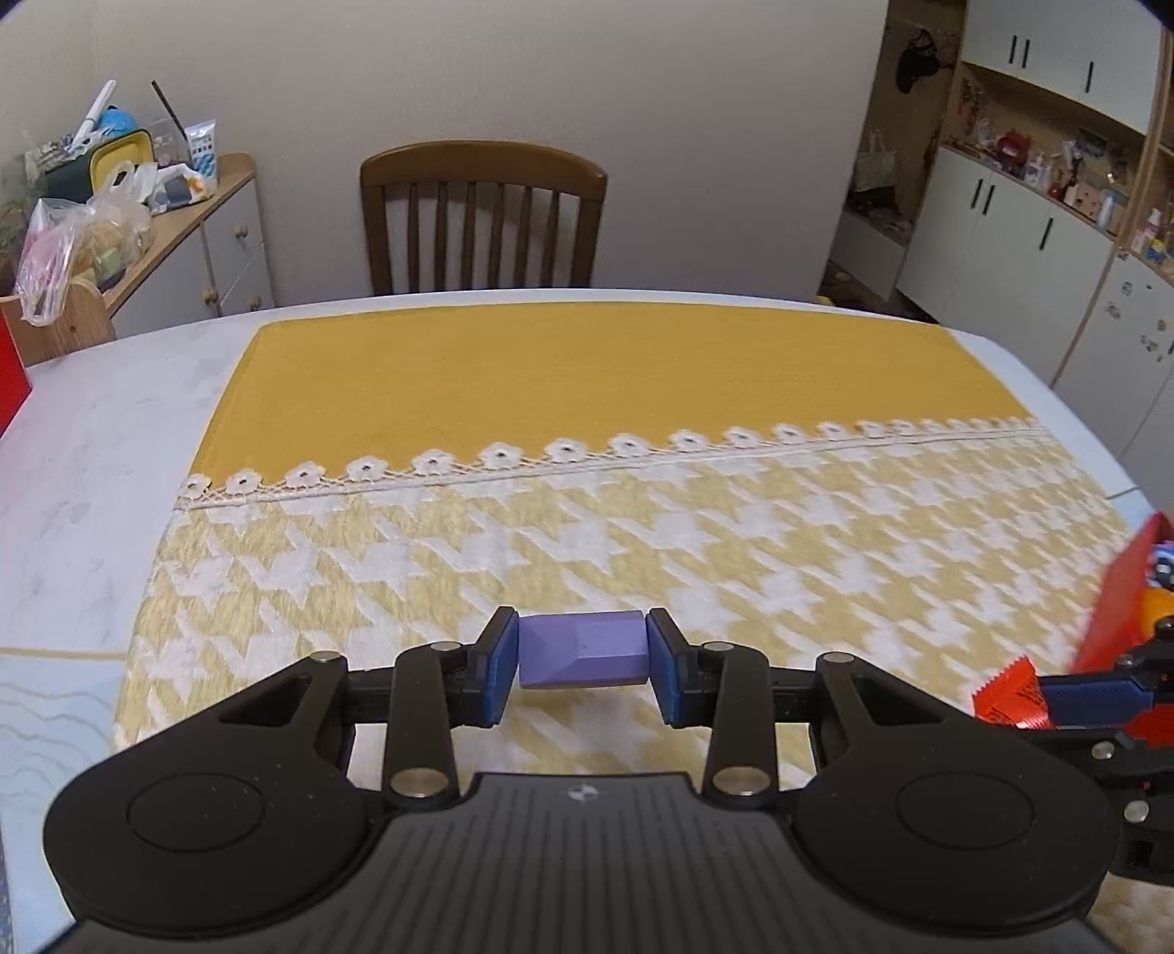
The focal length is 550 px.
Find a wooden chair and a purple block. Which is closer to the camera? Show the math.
Wooden chair: at (484, 163), depth ≈ 82.0 cm
Purple block: at (584, 650), depth ≈ 13.3 cm
Comparison: 13.3 < 82.0
Closer to the camera: purple block
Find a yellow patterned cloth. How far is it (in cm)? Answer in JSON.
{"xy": [588, 529], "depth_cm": 25.4}
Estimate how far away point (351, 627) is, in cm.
20.4
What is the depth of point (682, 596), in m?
0.233
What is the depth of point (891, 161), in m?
2.264
